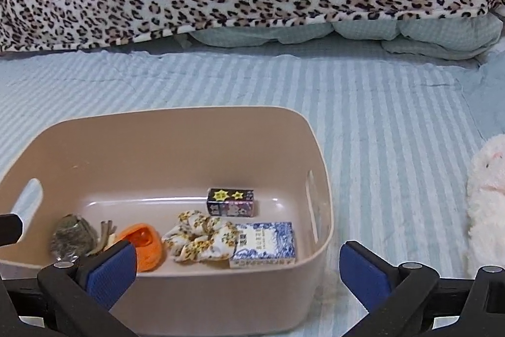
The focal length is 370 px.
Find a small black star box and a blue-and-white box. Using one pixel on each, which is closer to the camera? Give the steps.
Small black star box: pixel (231, 202), depth: about 38.9 cm
Blue-and-white box: pixel (265, 242), depth: about 34.5 cm
Comparison: 34.5 < 38.9
Closer: blue-and-white box
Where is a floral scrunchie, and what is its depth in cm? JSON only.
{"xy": [203, 236], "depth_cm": 35.2}
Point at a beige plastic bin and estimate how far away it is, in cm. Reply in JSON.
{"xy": [309, 283], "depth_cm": 24.1}
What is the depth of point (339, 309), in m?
0.30
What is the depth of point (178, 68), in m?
0.66
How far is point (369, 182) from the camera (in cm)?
41.7
